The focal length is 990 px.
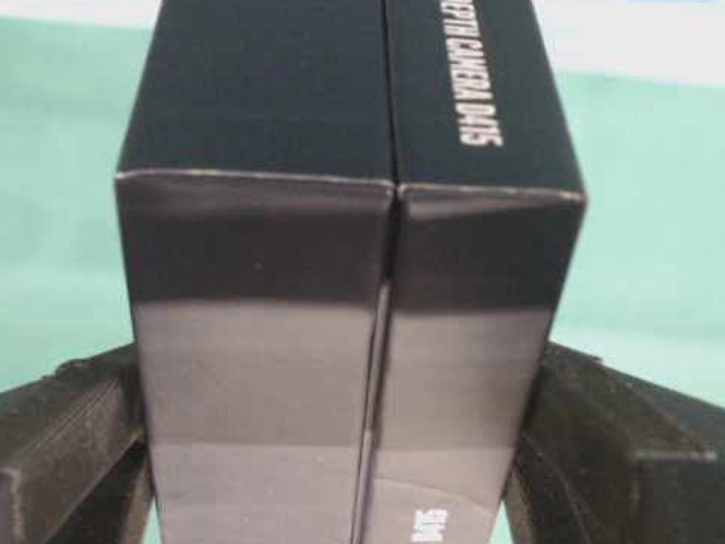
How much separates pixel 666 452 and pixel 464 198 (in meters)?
0.032

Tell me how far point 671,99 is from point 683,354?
0.376 feet

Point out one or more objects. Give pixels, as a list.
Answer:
- box (339, 128)

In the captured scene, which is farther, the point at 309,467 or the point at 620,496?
the point at 309,467

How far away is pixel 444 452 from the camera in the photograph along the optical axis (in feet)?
0.441

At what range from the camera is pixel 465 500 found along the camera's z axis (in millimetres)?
141

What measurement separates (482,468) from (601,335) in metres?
0.327

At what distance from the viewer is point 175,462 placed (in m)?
0.132

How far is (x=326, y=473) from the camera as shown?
13.5cm

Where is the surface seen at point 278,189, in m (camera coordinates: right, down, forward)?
(-0.008, -0.008, 0.099)

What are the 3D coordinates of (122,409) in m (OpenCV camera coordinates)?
(-0.032, 0.018, 0.131)

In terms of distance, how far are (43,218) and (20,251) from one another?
1.9cm

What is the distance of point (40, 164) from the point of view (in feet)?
1.353

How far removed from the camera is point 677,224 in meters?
0.433

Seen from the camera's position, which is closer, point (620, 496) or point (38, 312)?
point (620, 496)

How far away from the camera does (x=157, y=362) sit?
0.117 m

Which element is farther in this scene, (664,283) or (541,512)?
(664,283)

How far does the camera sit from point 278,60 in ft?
0.380
